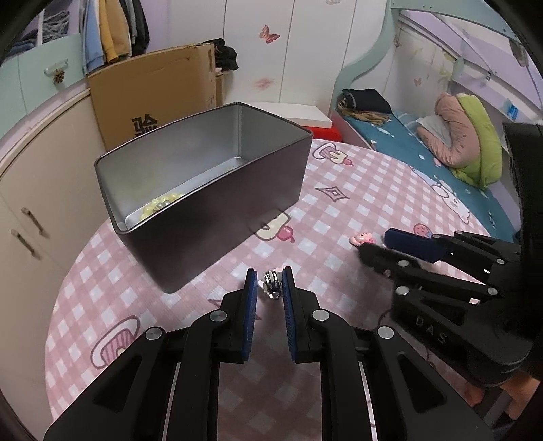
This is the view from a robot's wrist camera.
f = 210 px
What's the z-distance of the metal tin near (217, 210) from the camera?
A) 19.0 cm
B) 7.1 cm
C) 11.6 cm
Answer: C
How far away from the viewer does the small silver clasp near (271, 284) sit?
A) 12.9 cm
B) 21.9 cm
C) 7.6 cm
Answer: A
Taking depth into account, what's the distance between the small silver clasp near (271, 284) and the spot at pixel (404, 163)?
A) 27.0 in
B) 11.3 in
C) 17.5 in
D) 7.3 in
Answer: B
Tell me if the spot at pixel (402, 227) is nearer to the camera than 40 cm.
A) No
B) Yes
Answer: B
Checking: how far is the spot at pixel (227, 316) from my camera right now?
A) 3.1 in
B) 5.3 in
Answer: A
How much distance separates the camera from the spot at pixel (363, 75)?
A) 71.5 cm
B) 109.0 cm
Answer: B
